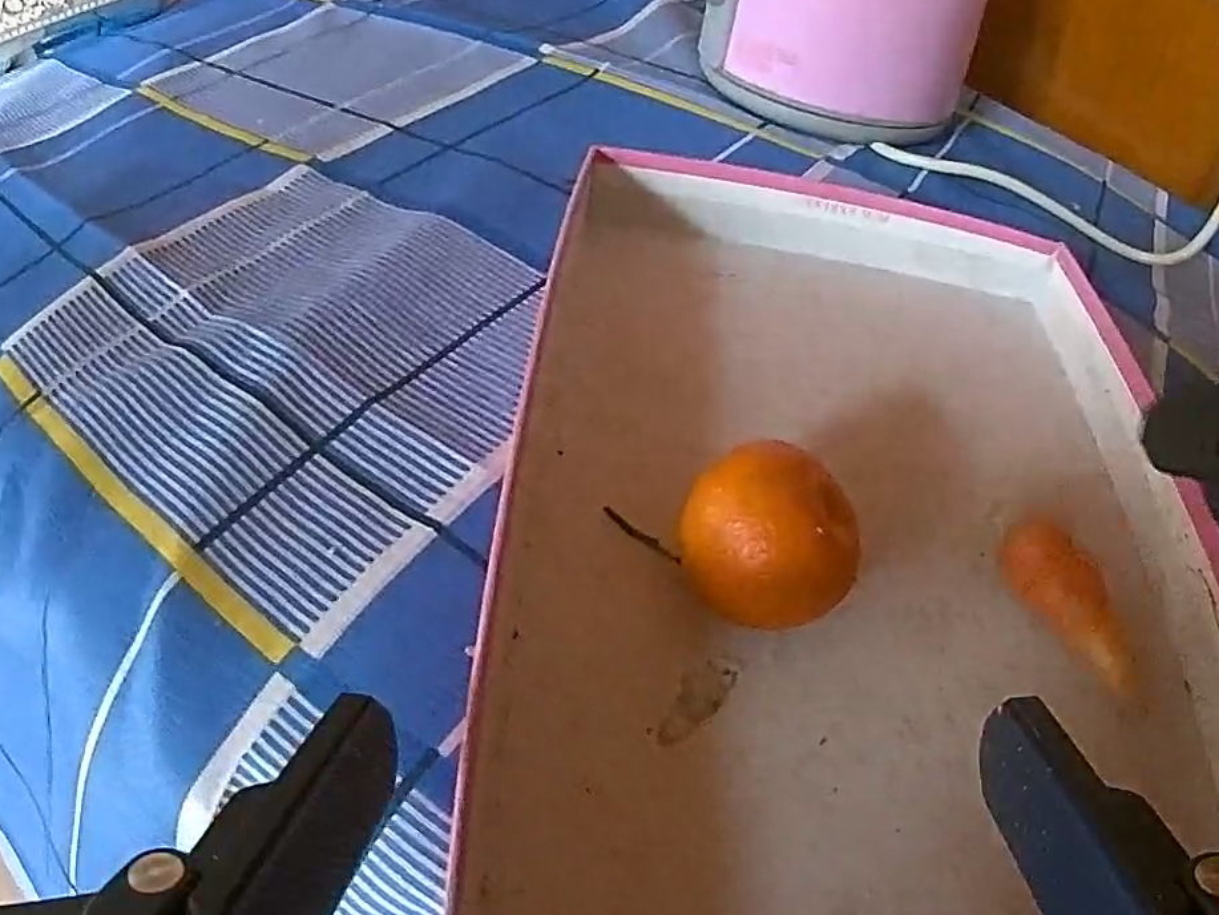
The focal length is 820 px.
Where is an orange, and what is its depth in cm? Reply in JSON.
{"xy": [770, 545], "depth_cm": 16.0}
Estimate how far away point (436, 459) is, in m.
0.201
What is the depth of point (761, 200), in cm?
28.0
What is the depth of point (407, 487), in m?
0.193
